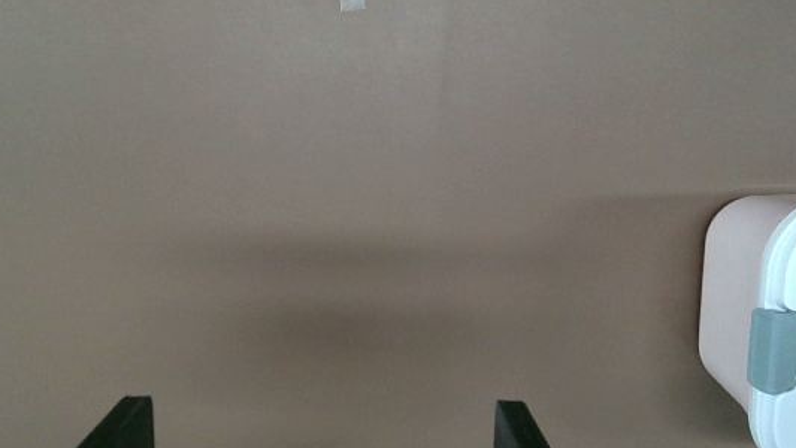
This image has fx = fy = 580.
the lid L-R distance from jaws:
Right: 13 in.
